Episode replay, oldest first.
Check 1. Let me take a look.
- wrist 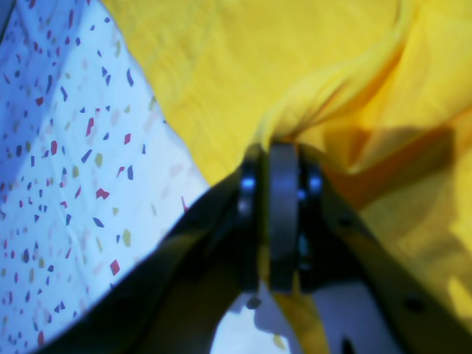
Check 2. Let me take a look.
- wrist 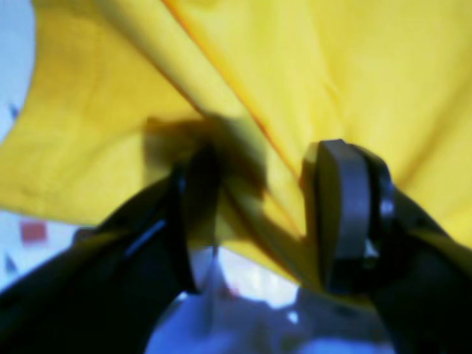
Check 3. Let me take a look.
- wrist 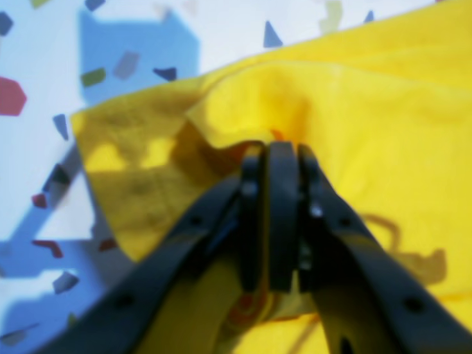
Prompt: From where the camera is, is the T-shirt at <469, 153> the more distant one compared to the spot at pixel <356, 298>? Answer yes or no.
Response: Yes

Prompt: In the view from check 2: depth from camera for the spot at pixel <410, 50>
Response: Approximately 116 millimeters

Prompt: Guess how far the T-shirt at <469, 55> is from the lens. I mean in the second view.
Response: Approximately 112 millimeters

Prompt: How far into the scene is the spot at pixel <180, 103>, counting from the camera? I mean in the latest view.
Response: Approximately 130 millimeters

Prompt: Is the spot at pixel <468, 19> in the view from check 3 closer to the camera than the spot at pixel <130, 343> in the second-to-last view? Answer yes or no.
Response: No

